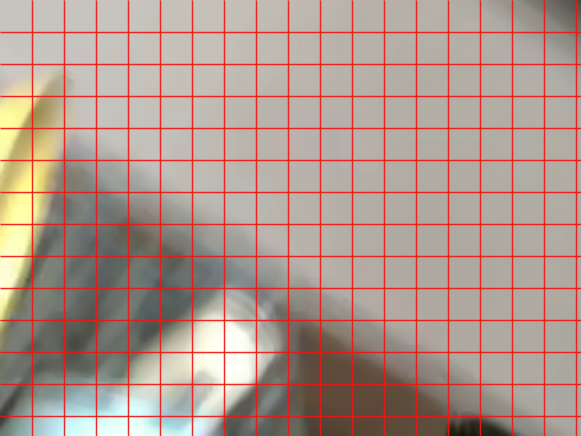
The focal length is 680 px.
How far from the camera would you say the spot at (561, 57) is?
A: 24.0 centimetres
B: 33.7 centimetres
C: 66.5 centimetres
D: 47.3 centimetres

C

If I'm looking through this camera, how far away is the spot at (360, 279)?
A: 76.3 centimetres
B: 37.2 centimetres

A

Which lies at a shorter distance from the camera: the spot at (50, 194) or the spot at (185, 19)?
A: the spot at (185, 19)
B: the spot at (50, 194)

B

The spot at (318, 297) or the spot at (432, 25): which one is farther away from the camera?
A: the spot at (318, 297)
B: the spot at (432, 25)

A

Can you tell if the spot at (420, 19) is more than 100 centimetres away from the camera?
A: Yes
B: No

B

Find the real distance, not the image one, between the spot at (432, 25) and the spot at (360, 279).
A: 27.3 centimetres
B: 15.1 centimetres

A

